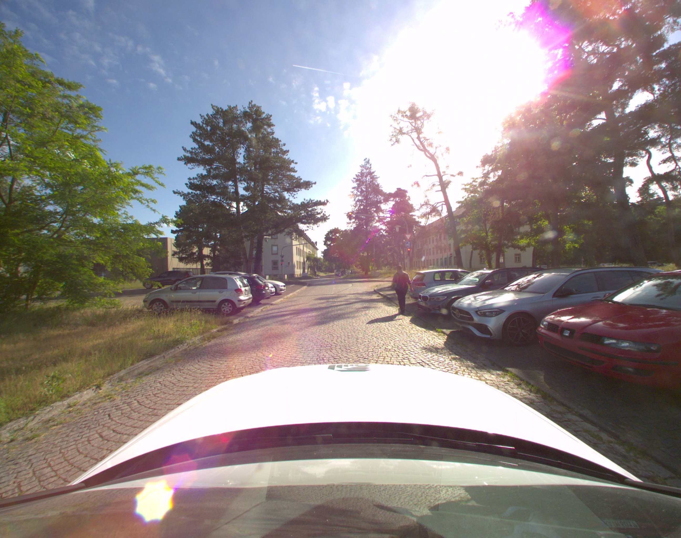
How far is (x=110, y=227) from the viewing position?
8.90m

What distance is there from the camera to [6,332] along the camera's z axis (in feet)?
20.7

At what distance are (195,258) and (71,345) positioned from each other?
4937cm

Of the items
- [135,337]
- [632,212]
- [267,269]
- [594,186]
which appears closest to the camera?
[135,337]

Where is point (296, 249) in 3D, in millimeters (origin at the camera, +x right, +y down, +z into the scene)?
(-12039, -4312, 62656)

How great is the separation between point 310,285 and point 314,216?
762cm

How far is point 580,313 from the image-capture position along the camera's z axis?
3702 millimetres

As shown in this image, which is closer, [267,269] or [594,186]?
[594,186]

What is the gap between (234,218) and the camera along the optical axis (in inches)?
1069

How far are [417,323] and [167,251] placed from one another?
8870 mm

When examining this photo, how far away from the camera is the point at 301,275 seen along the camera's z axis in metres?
64.1

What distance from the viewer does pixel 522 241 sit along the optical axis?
26026 millimetres

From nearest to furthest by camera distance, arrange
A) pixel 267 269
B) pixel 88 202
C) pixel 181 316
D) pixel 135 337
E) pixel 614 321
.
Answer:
pixel 614 321, pixel 135 337, pixel 181 316, pixel 88 202, pixel 267 269

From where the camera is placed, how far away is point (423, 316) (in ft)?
26.7

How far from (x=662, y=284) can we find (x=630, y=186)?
9288mm

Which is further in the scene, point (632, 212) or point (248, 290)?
point (632, 212)

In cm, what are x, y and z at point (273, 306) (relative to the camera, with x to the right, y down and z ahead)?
(-332, 179, 1174)

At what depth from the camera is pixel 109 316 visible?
7637 millimetres

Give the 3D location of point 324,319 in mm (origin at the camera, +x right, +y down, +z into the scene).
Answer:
(-635, 1581, 7827)

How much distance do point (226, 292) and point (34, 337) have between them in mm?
4589

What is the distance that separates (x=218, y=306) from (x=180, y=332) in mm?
3404

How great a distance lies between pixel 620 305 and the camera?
11.9 ft

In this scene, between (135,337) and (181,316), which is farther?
(181,316)
